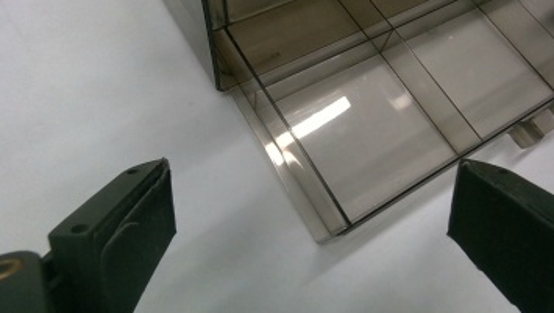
The distance from the camera to point (458, 256) is 5.6 inches.
Measured in 3D, the distance from point (308, 131) to point (458, 256) is 3.3 inches.
Point (442, 228) is at a depth of 5.8 inches.
Of point (434, 287) and point (390, 36), the shallower in depth is point (434, 287).
The estimated depth of point (245, 73) from the camera is 6.2 inches.
The actual distance between point (390, 36) and point (434, 287) is close to 5.0 inches.
